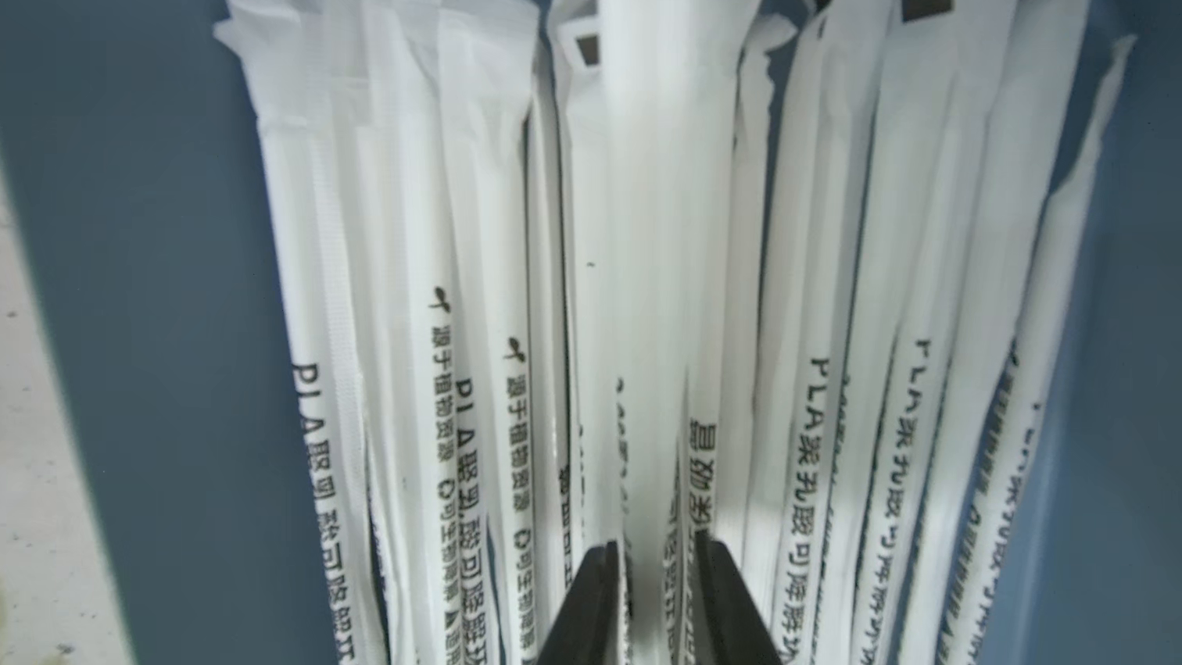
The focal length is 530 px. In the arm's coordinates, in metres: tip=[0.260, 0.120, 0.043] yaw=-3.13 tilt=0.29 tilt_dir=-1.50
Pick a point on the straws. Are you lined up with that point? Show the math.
Straws: at (475, 238)
Where the gripper would land: (652, 574)
Offset right in the picture ≈ -0.034 m
Offset up in the picture ≈ 0.056 m
Picture right, in the arm's axes = (cos(yaw), sin(yaw)) = (cos(-3.13), sin(-3.13)) = (-1.000, -0.012)
Picture up, in the arm's axes = (-sin(yaw), cos(yaw)) = (0.012, -1.000)
Move = offset right · picture right + offset up · picture up = -0.034 · (-1.000, -0.012) + 0.056 · (0.012, -1.000) = (0.035, -0.056) m
Goal = tip + move = (0.260, 0.120) + (0.035, -0.056) = (0.295, 0.064) m
Length of the move = √(0.035² + (-0.056)²) = 0.066 m
Lined up (within 0.02 m)? 0.066 ≥ 0.02, so no
